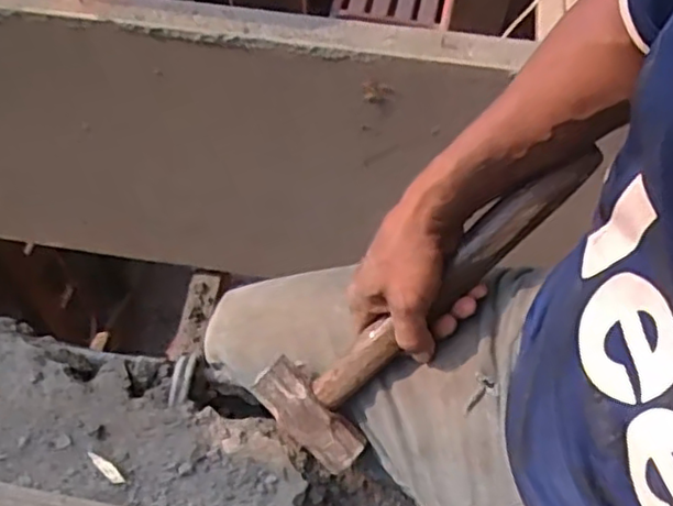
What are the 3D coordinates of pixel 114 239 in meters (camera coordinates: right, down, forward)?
(-0.336, -0.021, 1.081)

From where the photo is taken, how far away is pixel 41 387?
24.36 inches

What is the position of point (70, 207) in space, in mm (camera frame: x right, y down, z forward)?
(-394, -68, 1057)

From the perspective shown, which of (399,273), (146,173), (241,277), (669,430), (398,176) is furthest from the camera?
(241,277)

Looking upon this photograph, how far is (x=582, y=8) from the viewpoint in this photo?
0.46m

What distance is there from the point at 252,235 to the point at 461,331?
562mm

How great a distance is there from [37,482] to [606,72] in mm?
523

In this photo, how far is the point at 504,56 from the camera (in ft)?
2.62

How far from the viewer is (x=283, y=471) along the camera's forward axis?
1.903ft

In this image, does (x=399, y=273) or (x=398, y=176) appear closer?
(x=399, y=273)

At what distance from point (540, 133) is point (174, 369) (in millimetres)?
374

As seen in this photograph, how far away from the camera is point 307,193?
3.144 feet

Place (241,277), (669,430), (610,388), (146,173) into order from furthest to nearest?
1. (241,277)
2. (146,173)
3. (610,388)
4. (669,430)

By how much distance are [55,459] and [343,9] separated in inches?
97.80

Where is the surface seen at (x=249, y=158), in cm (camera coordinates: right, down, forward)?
(-11.8, -12.7, 96.2)

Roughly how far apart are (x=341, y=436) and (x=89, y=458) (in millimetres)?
212

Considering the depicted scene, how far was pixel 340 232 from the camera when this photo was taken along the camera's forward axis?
96.8cm

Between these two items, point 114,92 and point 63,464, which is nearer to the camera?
point 63,464

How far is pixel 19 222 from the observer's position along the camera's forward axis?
1088 mm

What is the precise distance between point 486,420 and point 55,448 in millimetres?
352

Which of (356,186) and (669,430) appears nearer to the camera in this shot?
(669,430)

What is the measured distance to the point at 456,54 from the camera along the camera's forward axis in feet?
2.61

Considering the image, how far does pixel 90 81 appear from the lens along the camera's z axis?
889 millimetres
